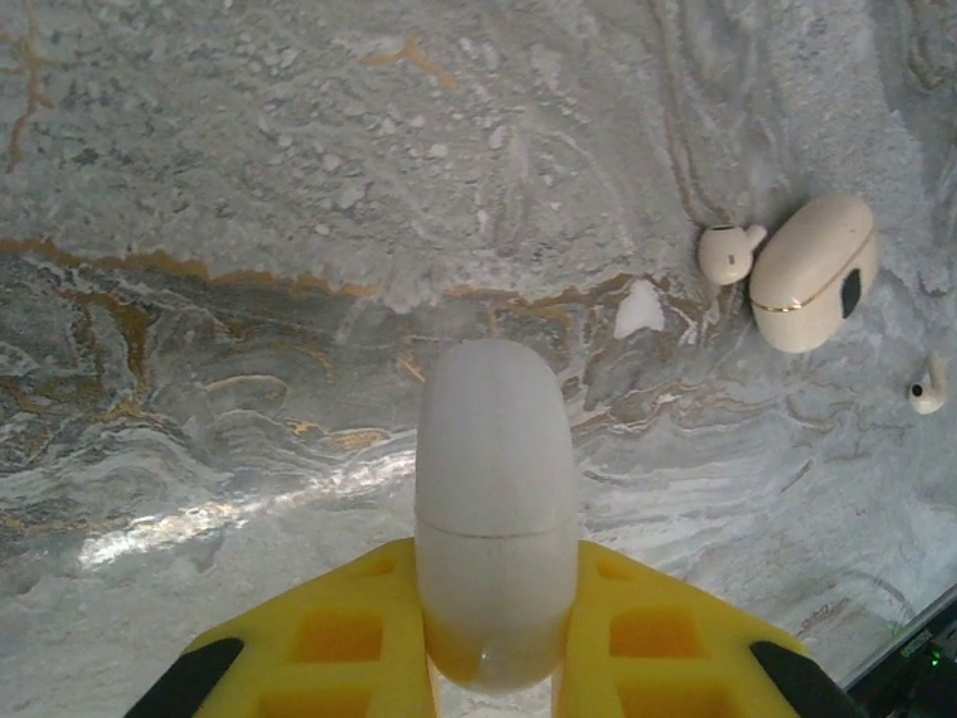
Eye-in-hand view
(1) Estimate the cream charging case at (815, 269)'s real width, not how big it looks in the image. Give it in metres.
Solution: 0.053 meters.
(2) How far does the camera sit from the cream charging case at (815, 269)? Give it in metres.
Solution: 0.186 meters.
